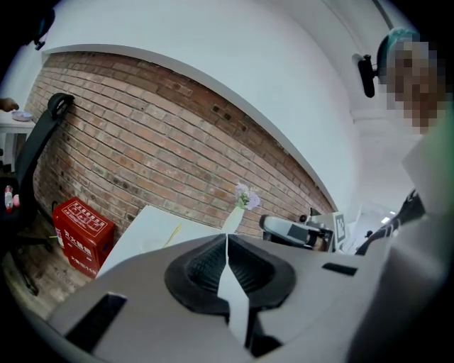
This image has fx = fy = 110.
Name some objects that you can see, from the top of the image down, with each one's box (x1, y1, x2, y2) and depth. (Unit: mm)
- purple flower: [236, 184, 249, 200], 523 mm
- purple flower: [246, 191, 260, 211], 521 mm

